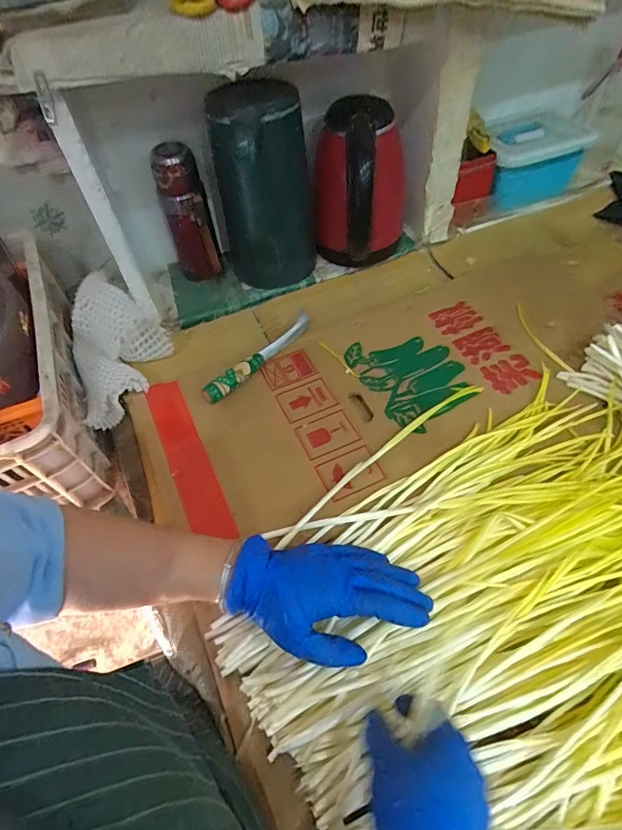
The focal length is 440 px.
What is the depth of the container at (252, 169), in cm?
65.2
